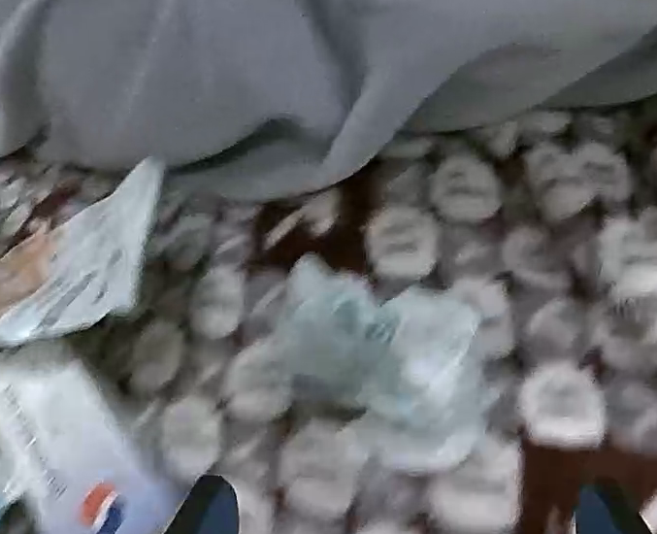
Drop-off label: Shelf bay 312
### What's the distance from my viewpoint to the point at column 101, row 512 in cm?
16.7 centimeters

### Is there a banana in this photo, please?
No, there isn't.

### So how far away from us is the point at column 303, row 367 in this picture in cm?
17.2 centimeters

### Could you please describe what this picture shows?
A blurry close-up shows a crumpled pale, see-through piece of plastic on a brown surface patterned with whitish round shapes, with grey fabric along the top and white printed items at the left.

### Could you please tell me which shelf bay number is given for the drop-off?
The drop-off is shelf bay 312.

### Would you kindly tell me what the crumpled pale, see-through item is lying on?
The brown and whitish patterned surface.

